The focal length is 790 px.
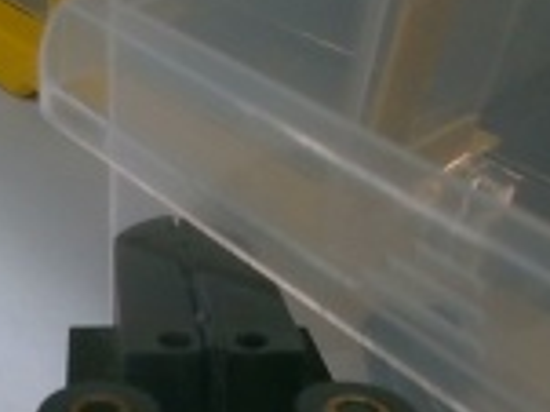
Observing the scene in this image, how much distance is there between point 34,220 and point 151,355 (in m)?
0.152

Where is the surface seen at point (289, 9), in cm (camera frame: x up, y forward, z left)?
(3.2, 13.3, -0.2)

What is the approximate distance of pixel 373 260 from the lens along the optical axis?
0.238 feet

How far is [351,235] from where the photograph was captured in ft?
0.239

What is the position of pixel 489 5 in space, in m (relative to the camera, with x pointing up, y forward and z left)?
(0.041, 0.175, -0.042)

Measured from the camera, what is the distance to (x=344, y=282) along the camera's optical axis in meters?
0.075

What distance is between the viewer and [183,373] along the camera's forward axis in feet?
0.261

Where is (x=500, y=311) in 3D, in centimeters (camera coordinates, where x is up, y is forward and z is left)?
(-0.9, 6.8, -1.7)

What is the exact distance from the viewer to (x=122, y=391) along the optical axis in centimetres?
7.3

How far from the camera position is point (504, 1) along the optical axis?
0.175 meters

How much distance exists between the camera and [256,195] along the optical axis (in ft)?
0.249

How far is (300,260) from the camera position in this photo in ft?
0.251

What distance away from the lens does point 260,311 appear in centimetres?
8.8
